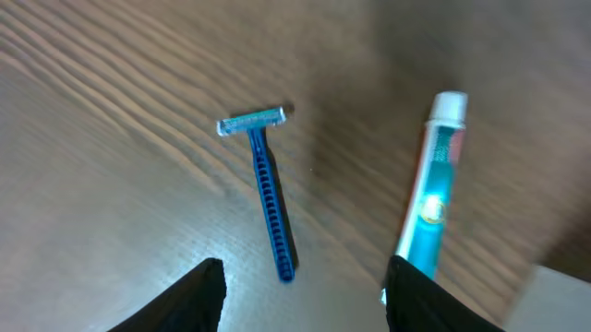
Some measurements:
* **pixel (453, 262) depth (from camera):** 208 mm
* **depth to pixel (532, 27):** 214 mm
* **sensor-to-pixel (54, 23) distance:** 212 mm
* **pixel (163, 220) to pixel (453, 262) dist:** 204 mm
